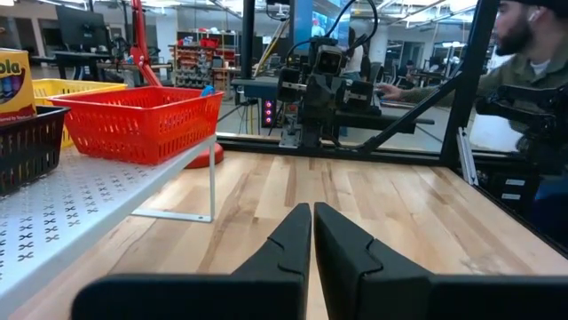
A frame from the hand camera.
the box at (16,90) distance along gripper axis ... 111 millimetres
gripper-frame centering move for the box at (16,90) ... 203 millimetres to the left, then 35 millimetres up
